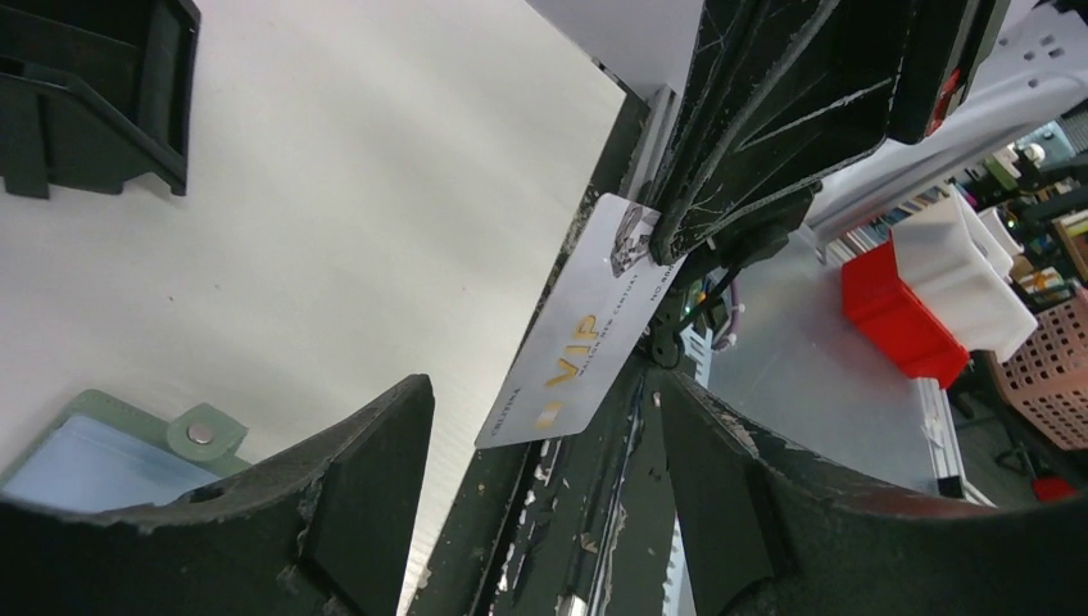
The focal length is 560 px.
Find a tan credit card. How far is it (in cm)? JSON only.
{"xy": [610, 288], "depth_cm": 16.4}
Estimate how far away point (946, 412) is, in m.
0.73
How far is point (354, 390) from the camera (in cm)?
29.5
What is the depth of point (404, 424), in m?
0.12
